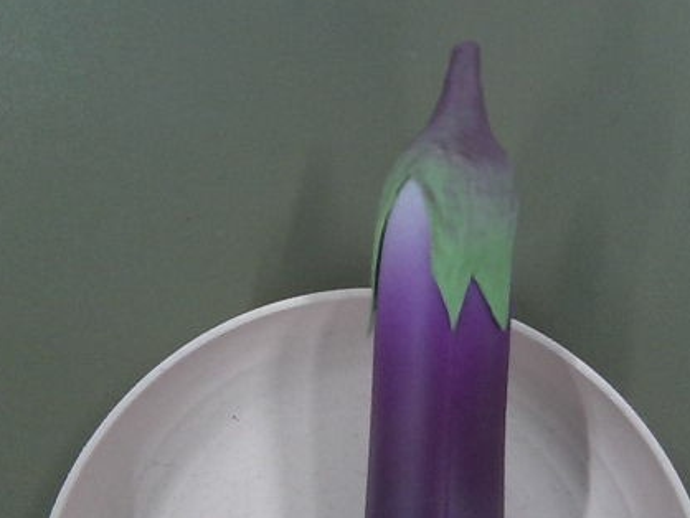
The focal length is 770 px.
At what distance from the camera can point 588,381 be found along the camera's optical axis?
8.65 inches

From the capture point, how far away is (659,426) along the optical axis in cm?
24.3

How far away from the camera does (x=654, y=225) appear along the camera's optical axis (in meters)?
0.251

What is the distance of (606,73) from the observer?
10.21 inches

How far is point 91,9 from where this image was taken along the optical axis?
0.916 feet

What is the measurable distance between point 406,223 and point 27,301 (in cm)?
14.8

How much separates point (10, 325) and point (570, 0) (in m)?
0.222

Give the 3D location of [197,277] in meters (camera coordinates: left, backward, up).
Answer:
(0.050, -0.263, -0.007)

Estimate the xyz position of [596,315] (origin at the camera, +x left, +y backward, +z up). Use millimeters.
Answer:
(-83, -250, -19)

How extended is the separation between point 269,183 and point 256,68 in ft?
0.135

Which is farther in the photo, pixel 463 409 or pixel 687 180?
pixel 687 180

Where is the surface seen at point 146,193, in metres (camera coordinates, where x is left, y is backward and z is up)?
(0.068, -0.269, 0.022)

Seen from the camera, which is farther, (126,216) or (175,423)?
(126,216)

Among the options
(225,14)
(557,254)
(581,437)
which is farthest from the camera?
(225,14)

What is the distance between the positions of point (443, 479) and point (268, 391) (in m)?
0.075

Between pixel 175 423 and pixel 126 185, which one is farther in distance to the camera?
pixel 126 185

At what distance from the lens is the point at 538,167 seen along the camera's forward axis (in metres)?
0.257

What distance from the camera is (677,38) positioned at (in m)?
0.259

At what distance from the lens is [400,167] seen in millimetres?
197

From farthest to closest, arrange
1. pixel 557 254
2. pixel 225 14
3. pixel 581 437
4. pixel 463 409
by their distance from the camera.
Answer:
pixel 225 14 > pixel 557 254 > pixel 581 437 > pixel 463 409

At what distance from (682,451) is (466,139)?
0.132 m

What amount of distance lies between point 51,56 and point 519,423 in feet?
0.671

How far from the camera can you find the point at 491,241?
188 millimetres
